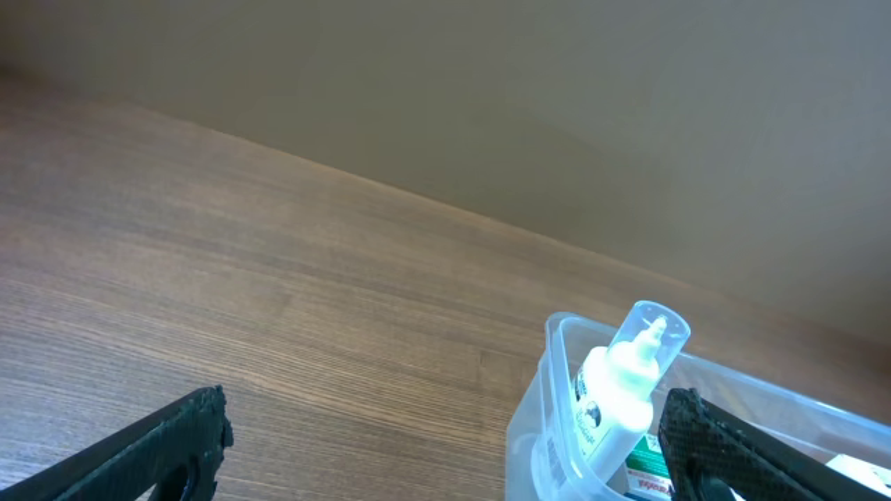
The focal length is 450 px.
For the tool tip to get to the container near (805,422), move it 245 mm to the right, 167 mm down and 153 mm forward.
